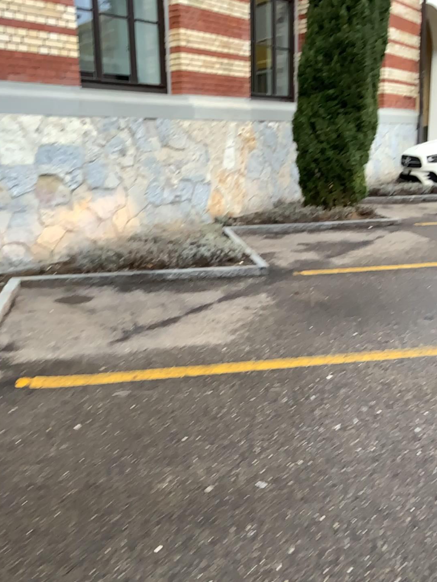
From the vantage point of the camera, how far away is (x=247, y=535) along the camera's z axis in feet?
7.34

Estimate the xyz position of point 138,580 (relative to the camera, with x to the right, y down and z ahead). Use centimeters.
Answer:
(-25, 92, 202)

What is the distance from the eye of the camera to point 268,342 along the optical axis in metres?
4.22

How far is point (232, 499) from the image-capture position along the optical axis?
2.46 metres

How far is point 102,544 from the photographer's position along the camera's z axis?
220cm

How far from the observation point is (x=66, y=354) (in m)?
4.07

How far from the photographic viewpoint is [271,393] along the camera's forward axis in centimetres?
345

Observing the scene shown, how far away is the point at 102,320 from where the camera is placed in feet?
15.4

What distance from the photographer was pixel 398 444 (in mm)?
2841

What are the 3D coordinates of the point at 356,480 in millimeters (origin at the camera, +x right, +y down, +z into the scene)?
(553, 764, 2572)

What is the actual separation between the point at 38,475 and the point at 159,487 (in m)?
0.53

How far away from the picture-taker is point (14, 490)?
2.54 meters

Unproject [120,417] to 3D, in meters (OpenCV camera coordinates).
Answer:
(-0.49, 0.64, 3.21)

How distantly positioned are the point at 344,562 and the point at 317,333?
2.36m

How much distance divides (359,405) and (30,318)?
257cm
